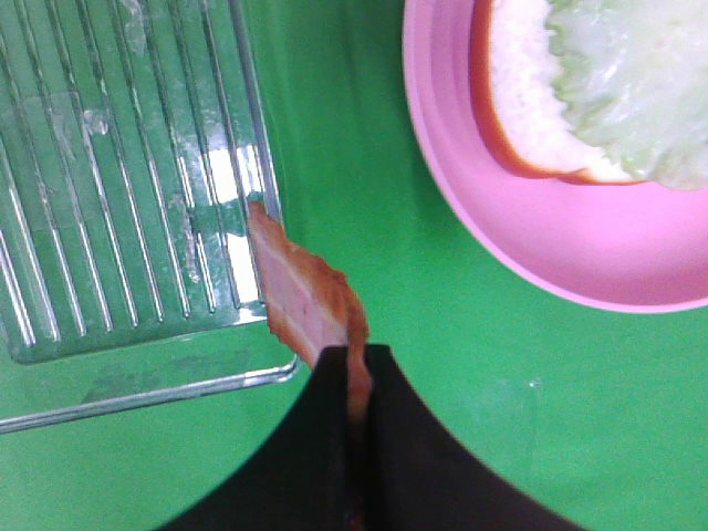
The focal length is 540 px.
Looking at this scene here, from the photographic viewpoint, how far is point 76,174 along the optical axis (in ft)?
0.727

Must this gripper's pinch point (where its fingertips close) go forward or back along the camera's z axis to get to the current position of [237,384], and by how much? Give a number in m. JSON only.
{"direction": "forward", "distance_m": 0.080}

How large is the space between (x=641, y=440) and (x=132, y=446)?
0.817ft

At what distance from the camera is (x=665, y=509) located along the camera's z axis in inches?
11.46

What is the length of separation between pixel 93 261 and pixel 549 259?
19.1cm

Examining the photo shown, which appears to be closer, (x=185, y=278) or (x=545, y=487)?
(x=185, y=278)

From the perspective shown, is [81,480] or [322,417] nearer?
[322,417]

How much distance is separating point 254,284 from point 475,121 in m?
0.115

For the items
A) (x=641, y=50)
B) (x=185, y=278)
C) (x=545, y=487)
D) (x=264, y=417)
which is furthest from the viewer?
(x=545, y=487)

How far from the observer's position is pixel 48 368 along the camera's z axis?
9.44 inches

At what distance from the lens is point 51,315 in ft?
0.768

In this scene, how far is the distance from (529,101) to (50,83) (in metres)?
0.183

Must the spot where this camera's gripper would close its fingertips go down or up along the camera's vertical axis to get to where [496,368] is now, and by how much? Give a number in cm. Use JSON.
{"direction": "down", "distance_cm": 3.0}

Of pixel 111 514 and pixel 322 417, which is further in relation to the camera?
pixel 111 514

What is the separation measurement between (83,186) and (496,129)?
166 millimetres

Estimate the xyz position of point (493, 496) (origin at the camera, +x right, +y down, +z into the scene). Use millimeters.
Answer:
(17, 30, 65)

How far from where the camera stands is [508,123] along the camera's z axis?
210 mm

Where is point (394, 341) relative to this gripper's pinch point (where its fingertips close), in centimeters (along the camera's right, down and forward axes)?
(2.0, 1.5, 13.3)

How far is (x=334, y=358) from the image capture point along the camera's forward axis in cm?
10.9

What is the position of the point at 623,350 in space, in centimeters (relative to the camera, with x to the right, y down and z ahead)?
(13.2, 5.3, 26.7)

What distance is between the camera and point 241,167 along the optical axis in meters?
0.226

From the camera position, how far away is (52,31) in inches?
8.16

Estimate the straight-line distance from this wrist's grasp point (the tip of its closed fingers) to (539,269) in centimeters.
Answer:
12.8

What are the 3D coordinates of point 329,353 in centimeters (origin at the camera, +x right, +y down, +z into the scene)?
(-0.5, 2.3, 11.2)

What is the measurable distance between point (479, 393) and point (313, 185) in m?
0.129

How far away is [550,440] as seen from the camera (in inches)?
10.83

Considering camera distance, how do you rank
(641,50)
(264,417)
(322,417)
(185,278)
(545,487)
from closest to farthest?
(322,417) → (641,50) → (185,278) → (264,417) → (545,487)
